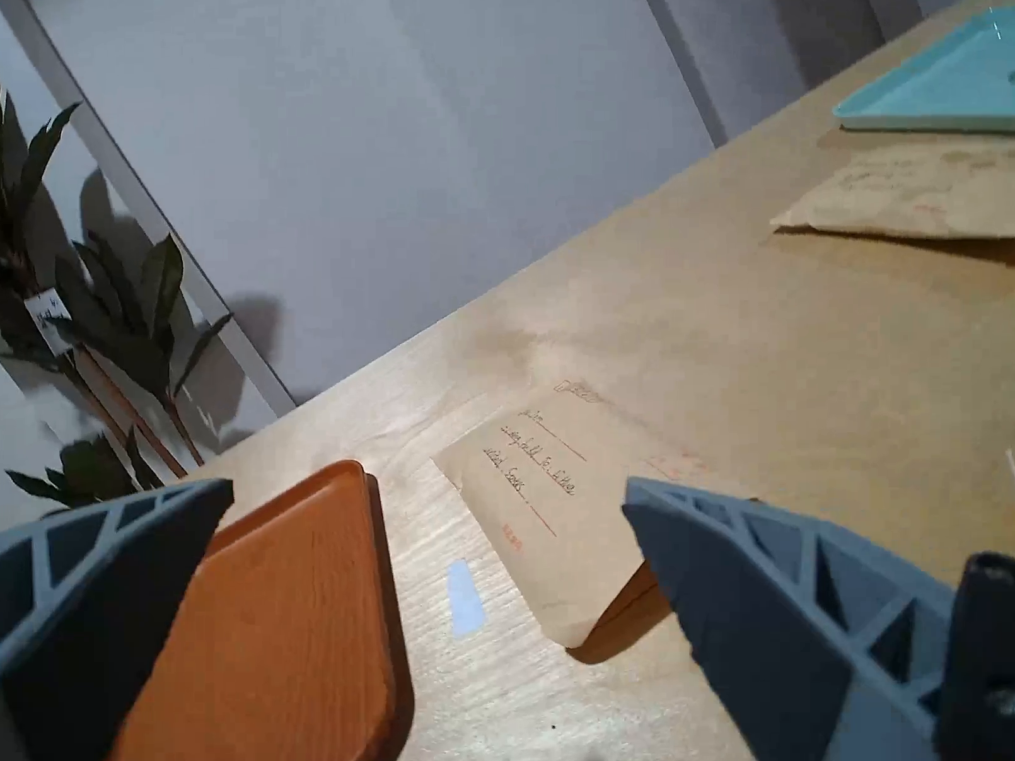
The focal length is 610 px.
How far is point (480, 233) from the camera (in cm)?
166.4
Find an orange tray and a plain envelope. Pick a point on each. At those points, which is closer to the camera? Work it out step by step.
Orange tray: at (268, 678), depth ≈ 27.2 cm
Plain envelope: at (559, 497), depth ≈ 24.2 cm
Comparison: 24.2 < 27.2
Closer to the camera: plain envelope
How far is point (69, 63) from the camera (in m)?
1.43
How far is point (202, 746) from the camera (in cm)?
25.0
